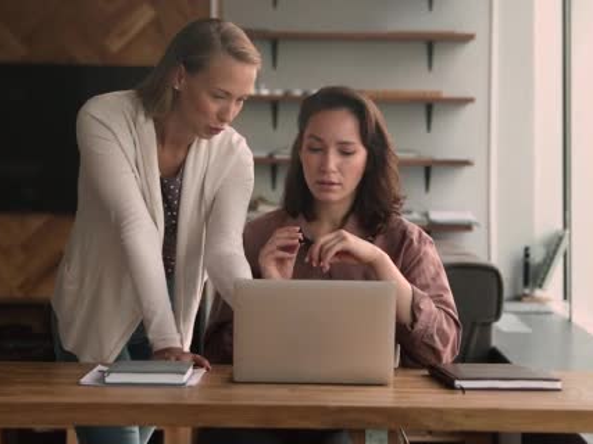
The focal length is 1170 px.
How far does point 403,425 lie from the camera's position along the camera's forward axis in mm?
1809

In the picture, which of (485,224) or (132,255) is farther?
(485,224)

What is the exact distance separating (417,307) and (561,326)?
3.12m

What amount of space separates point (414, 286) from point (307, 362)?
0.47 metres

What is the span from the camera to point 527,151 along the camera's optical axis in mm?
6464

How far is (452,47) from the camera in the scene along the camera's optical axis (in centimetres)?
638

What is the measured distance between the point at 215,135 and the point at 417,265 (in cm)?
49

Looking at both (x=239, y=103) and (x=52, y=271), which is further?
(x=52, y=271)

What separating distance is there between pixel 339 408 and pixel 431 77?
4.76 metres

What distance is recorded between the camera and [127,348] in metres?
2.47

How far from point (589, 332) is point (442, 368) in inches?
125

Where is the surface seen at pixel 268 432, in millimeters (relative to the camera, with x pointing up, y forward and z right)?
(-395, 2191, -52)

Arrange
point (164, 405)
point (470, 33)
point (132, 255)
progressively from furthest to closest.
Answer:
point (470, 33) → point (132, 255) → point (164, 405)

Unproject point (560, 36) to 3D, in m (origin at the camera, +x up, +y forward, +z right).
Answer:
(1.01, 6.40, 1.44)

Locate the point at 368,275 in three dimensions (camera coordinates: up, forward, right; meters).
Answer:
(-0.11, 2.42, 0.15)

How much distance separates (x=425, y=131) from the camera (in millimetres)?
6369

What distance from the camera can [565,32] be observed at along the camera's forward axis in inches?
246

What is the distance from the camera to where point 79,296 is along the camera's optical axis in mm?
2426

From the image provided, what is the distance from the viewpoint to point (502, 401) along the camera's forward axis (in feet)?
6.11

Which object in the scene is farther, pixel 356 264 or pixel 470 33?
pixel 470 33

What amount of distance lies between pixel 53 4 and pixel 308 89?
4.76 feet

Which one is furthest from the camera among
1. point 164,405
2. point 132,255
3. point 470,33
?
point 470,33

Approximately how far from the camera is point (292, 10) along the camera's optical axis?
633 cm
